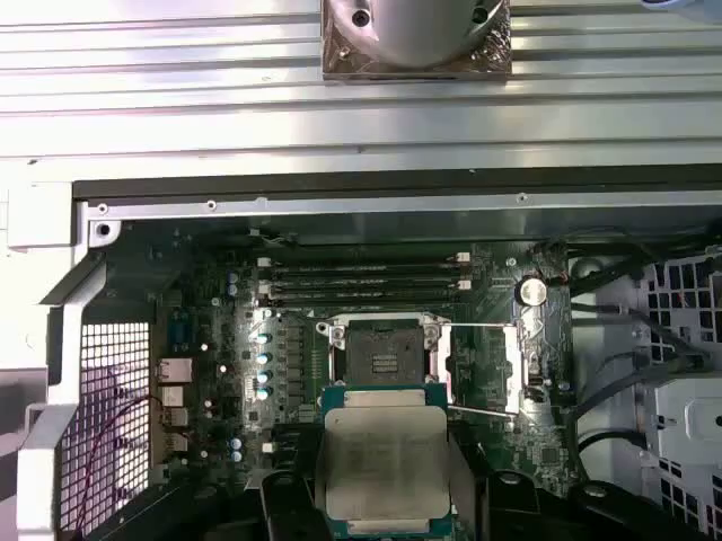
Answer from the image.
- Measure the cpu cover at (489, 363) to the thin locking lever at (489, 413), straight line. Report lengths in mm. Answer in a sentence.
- The Euclidean distance from the cpu cover at (489, 363) to the thin locking lever at (489, 413) measures 36mm.
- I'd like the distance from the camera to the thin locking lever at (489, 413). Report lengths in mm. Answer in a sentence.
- The distance between the lens and the thin locking lever at (489, 413) is 333mm.
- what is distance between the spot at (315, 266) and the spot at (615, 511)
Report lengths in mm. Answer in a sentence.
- The vector from the spot at (315, 266) to the spot at (615, 511) has a length of 269mm.
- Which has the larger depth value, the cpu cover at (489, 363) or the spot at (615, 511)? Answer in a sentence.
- In terms of distance to the camera, between the cpu cover at (489, 363) and the spot at (615, 511) the larger belongs to the cpu cover at (489, 363).
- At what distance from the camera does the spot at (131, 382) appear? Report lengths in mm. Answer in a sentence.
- The depth at the spot at (131, 382) is 283mm.
